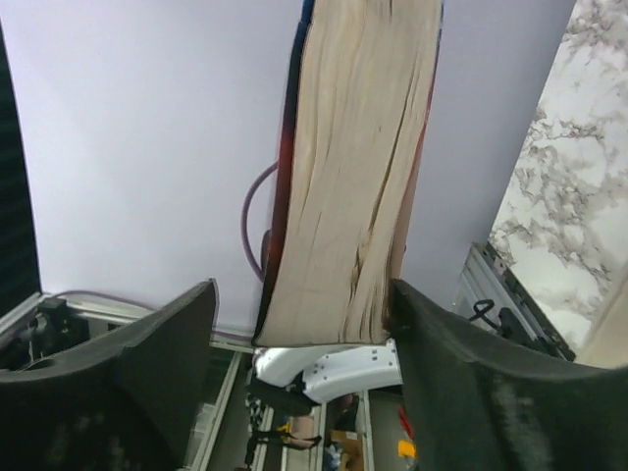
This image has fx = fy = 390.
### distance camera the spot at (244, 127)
696 mm.

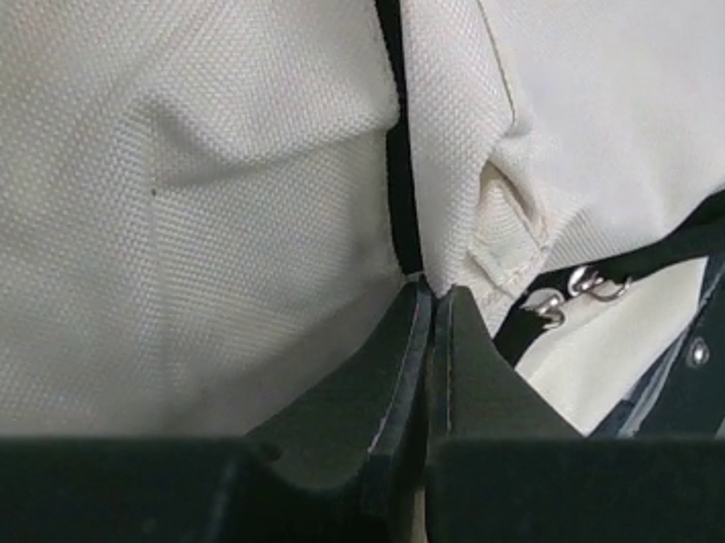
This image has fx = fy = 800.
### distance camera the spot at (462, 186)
150 mm.

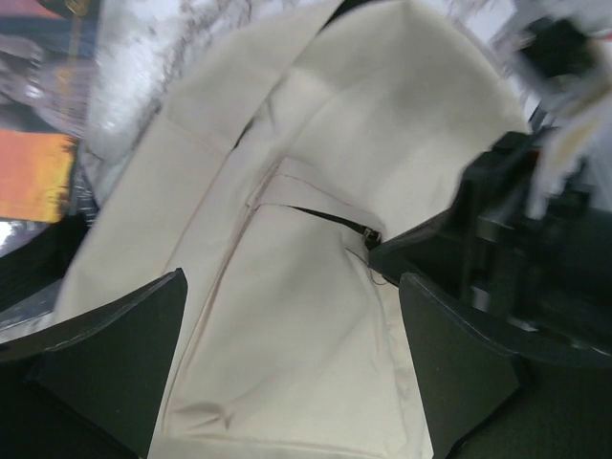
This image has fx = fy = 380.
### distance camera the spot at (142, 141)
239 mm.

